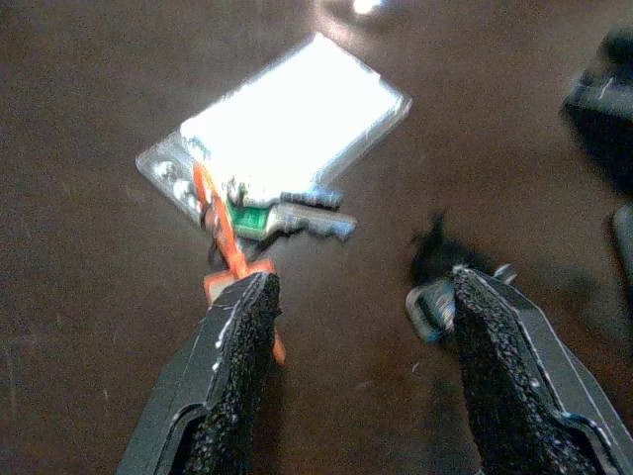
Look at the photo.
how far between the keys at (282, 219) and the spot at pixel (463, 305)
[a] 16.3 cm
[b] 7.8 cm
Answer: b
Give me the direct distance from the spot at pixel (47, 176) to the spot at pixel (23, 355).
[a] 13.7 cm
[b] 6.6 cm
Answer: b
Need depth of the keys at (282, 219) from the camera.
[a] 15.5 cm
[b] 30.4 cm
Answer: a
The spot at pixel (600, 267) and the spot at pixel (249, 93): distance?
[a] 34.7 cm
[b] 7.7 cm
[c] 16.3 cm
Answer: c
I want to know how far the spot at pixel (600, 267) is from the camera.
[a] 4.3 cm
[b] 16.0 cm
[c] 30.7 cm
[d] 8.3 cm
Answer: b
